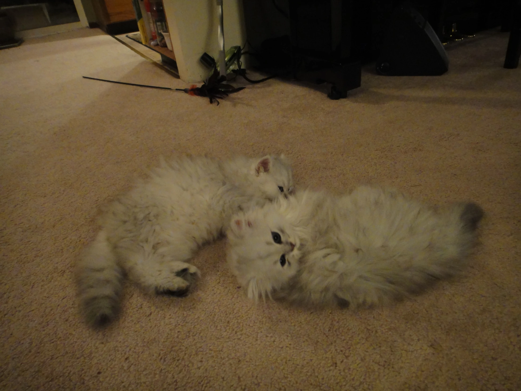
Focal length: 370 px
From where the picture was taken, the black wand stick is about 39.2 in away.
